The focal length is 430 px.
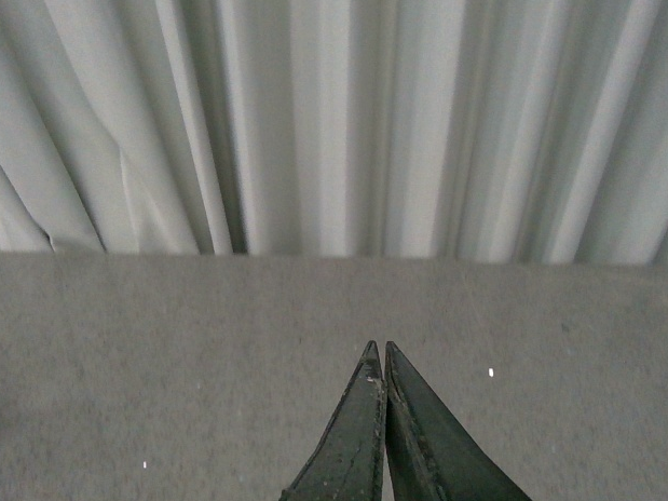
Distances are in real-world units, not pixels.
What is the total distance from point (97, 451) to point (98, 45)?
44.2 centimetres

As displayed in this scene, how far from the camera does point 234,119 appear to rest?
573 mm

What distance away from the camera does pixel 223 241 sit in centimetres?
67.9

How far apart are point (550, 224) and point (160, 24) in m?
0.616

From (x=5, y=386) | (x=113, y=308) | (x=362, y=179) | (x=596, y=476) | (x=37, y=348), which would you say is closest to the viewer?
(x=596, y=476)

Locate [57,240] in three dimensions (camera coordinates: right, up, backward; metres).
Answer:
(-0.432, 0.016, -0.666)

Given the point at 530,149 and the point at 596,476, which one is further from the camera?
the point at 530,149

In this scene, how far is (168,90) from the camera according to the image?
568 millimetres

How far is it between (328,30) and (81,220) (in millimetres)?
461

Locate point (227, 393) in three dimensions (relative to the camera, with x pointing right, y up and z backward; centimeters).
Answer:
(-11.0, -14.8, -44.0)

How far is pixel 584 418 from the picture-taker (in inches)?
16.22

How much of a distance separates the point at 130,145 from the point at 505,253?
0.566 metres

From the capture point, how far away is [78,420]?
41.2cm

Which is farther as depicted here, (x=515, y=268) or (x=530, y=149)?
(x=515, y=268)

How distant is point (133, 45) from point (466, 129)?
1.492 ft

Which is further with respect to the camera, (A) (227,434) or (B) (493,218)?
(B) (493,218)

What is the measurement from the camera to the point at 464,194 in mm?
674

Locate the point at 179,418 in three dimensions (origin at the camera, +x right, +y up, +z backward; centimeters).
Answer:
(-15.0, -16.3, -41.3)

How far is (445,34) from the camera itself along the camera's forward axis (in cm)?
50.6

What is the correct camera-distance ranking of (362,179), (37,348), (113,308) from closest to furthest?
(37,348) < (113,308) < (362,179)

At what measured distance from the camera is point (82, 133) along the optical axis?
23.72 inches

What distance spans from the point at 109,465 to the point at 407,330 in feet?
1.102

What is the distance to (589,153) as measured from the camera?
578 millimetres
